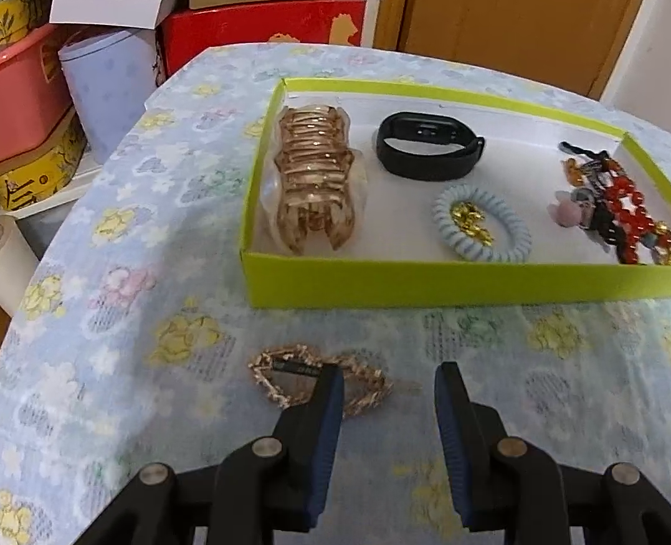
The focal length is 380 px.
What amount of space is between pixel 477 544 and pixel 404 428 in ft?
0.167

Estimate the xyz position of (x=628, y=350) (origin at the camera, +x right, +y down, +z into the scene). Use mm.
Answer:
(143, 39, 146)

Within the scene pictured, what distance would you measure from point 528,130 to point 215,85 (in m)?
0.253

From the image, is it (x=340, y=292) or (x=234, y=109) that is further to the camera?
(x=234, y=109)

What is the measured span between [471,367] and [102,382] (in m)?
0.149

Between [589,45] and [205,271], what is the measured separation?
135.6cm

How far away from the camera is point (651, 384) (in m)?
0.134

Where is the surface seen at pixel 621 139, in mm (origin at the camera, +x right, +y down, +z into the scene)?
(234, -114, 240)

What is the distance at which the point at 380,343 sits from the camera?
14.7 centimetres

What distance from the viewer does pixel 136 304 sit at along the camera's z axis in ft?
0.499

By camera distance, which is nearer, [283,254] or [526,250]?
[283,254]

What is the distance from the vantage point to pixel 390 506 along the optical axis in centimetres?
10.9

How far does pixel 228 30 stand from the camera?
592 mm

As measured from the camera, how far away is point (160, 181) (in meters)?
0.203

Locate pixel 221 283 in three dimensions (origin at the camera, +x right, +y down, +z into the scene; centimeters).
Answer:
(-5.0, 0.5, 16.2)

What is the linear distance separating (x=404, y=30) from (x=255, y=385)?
3.135 ft

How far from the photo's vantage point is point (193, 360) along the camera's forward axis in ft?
0.456

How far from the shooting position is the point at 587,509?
5.6cm

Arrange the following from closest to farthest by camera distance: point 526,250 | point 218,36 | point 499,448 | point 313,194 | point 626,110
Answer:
point 499,448 < point 313,194 < point 526,250 < point 218,36 < point 626,110

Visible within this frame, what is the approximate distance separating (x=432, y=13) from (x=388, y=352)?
939 millimetres

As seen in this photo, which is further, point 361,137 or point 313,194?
point 361,137

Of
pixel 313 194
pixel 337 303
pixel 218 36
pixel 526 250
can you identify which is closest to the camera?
pixel 313 194

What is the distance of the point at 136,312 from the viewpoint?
150mm
